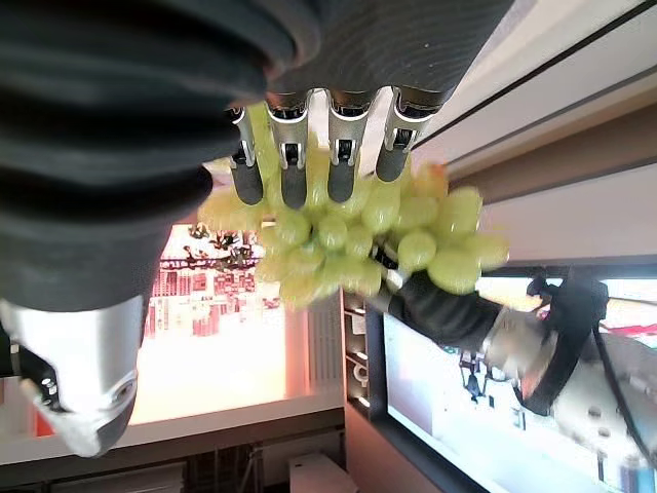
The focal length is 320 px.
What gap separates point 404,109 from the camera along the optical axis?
109mm

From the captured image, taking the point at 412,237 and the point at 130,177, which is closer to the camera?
the point at 130,177

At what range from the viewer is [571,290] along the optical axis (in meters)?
0.198

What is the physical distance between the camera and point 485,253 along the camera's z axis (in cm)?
20.5

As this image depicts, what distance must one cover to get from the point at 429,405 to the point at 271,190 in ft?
6.314

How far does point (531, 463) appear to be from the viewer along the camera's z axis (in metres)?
1.188

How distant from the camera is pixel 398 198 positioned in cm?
21.5

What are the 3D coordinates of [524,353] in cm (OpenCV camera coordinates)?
(13.0, 5.5, 20.2)

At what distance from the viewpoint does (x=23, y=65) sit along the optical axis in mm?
37

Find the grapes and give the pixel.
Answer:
(350,232)

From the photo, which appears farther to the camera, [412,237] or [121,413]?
[412,237]

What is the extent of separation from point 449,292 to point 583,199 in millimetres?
1344

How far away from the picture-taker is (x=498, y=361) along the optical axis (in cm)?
21.4

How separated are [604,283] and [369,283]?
0.142 m

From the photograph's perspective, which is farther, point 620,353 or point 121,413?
point 620,353

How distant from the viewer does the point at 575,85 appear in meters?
1.255

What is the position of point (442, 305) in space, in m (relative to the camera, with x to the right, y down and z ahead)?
(0.086, 0.028, 0.215)

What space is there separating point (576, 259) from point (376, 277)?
4.305 ft
